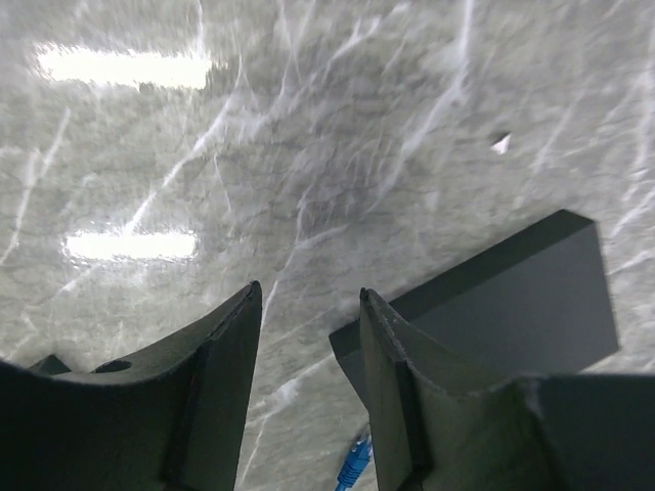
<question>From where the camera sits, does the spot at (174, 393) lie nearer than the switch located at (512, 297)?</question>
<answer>yes</answer>
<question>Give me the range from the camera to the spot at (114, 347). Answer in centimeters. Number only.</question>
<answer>21.3</answer>
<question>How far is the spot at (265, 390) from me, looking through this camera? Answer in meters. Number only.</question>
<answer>0.241</answer>
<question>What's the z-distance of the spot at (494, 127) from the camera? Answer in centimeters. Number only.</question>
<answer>20.9</answer>
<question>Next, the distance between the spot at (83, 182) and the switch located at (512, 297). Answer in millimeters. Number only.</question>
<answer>224</answer>
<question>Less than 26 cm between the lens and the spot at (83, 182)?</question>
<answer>yes</answer>
